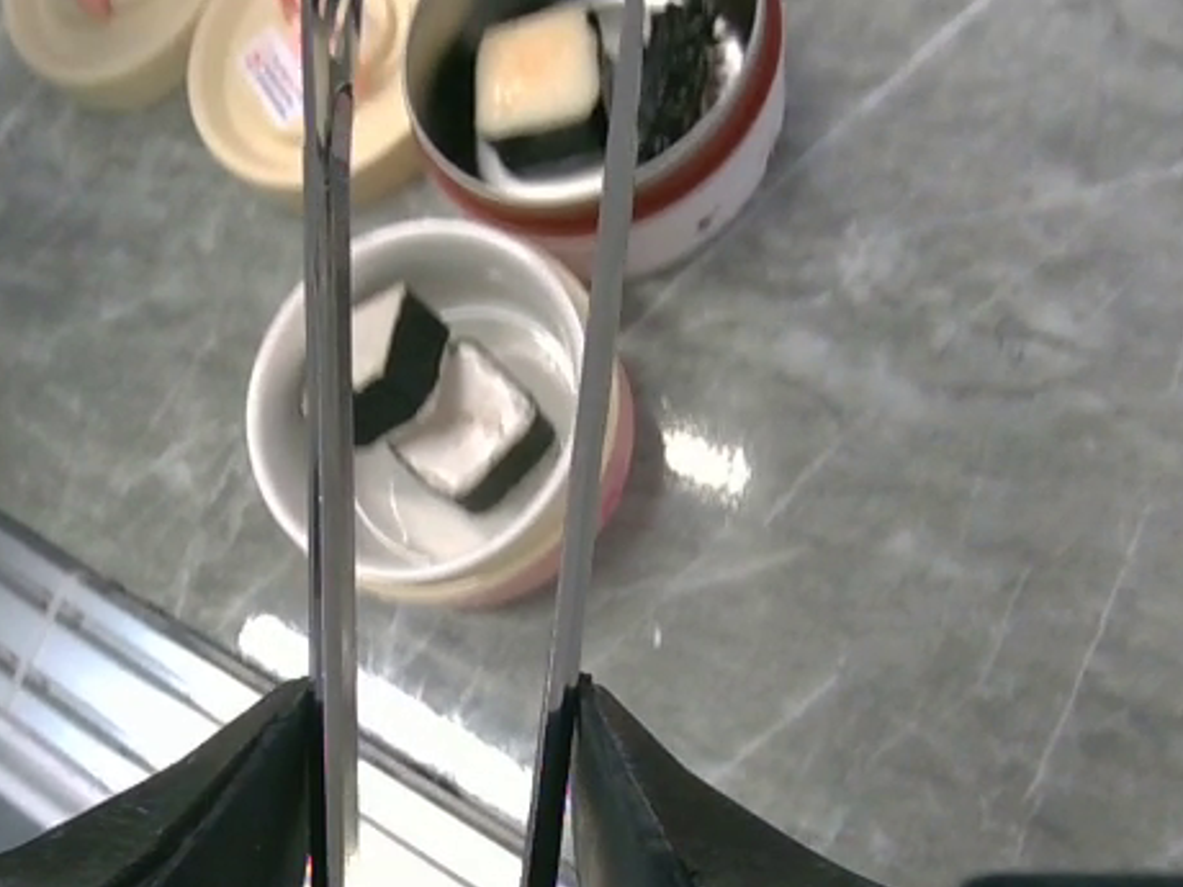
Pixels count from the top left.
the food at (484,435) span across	4 cm
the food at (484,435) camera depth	31 cm
